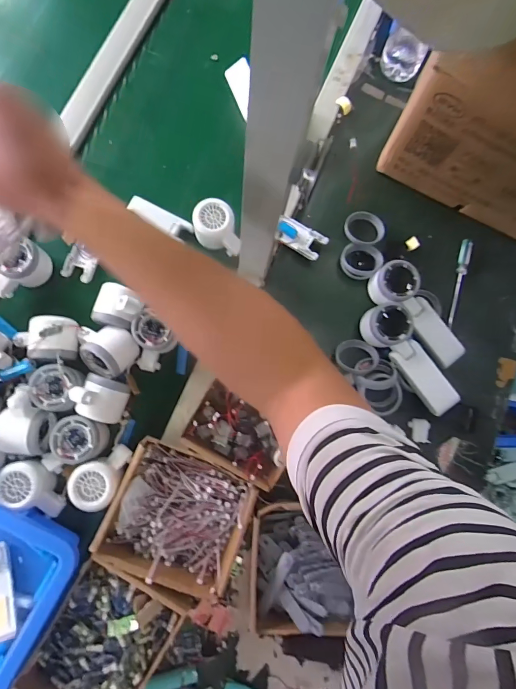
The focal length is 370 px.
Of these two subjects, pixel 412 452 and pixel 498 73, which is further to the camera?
pixel 498 73

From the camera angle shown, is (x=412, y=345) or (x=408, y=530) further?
(x=412, y=345)

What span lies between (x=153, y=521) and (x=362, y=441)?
325mm

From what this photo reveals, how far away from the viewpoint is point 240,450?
0.500m

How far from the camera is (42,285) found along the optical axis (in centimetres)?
53.6

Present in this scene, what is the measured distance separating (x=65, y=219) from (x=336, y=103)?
527 mm

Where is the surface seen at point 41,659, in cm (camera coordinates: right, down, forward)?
(-26.0, 37.7, 44.5)

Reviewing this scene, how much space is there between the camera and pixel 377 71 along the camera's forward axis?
2.096 feet

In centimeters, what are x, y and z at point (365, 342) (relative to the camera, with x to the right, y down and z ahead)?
(15.7, -0.3, 54.6)

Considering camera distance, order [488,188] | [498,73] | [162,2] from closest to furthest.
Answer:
[498,73], [488,188], [162,2]

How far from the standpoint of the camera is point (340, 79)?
0.621m

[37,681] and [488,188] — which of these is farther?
[488,188]

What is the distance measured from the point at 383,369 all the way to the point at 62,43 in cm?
87.7

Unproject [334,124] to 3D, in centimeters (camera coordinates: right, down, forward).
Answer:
(12.5, -36.2, 61.1)

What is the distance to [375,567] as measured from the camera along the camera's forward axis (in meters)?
0.210

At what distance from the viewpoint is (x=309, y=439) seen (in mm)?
270

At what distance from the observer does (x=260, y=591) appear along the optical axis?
1.541 feet

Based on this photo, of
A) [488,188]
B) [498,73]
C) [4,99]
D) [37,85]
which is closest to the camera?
[4,99]

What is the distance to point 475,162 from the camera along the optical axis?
0.497 metres

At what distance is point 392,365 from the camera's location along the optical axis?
51.8cm

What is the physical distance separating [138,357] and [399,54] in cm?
64.4

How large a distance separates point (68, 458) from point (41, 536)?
3.46 inches

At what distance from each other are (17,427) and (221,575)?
31.2 centimetres
